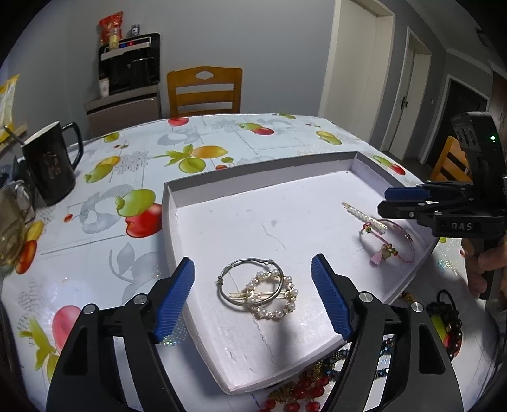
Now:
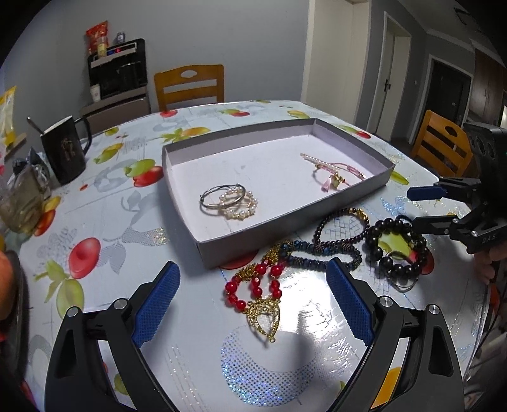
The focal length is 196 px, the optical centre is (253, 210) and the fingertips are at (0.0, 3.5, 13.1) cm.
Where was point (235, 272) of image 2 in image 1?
[268, 393]
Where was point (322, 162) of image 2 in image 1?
[369, 218]
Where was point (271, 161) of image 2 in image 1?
[308, 214]
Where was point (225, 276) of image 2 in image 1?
[258, 401]
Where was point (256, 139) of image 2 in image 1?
[288, 177]
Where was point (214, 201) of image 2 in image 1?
[238, 286]
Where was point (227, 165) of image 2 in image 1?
[253, 217]
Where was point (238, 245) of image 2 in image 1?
[278, 380]
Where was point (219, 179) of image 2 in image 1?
[243, 244]
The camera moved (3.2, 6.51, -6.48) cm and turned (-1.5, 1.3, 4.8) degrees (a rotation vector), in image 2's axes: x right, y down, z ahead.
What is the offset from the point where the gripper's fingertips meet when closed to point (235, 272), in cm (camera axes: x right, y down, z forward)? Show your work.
Match in image 1: (268, 393)
Lens distortion: too large to triangulate
Depth by eye ≈ 15.4 cm
Right of the camera ≈ -1.5 cm
Down from the camera ≈ 5.1 cm
From the fingertips = (right, down, depth) - fingertips = (-1.5, 5.1, 15.4) - (0.0, 3.5, 13.1) = (-1.5, 1.6, 2.3) cm
Between the fingers? no
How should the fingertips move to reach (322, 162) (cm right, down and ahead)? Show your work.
Match in image 1: (369, 218)
Lens distortion: too large to triangulate
Depth by eye ≈ 27.6 cm
Right of the camera ≈ 10.3 cm
Down from the camera ≈ -7.2 cm
From the fingertips = (right, down, depth) - fingertips = (10.3, -7.2, 27.6) - (0.0, 3.5, 13.1) = (10.3, -10.7, 14.5) cm
Between the fingers? no
